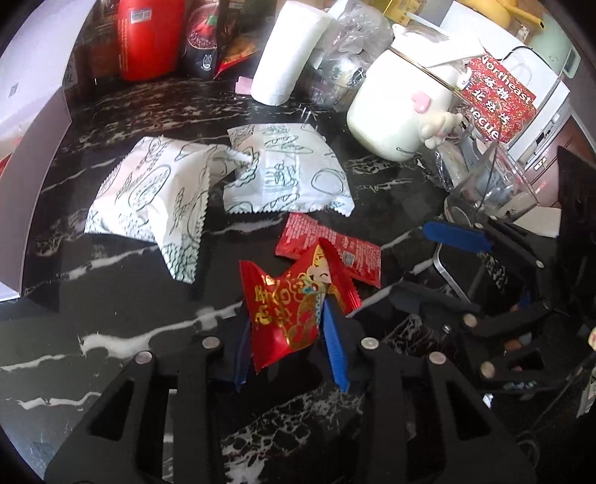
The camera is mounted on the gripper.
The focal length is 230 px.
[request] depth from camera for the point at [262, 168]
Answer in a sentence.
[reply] The camera sees the point at [262, 168] at a depth of 12.7 cm.
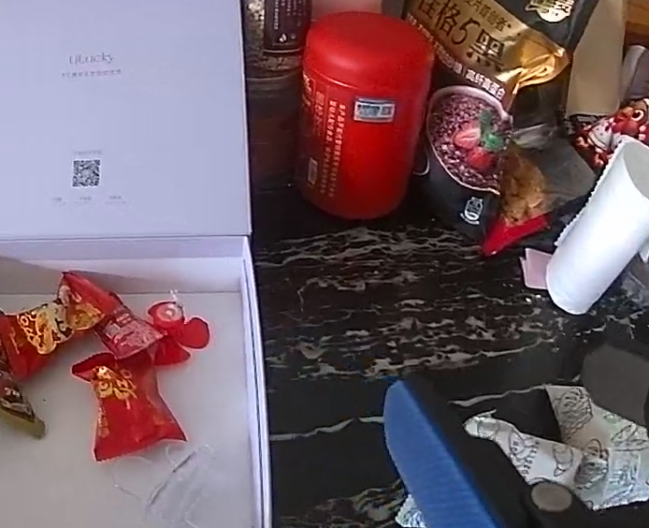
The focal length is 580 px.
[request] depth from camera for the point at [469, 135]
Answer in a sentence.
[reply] The camera sees the point at [469, 135] at a depth of 45.5 cm.
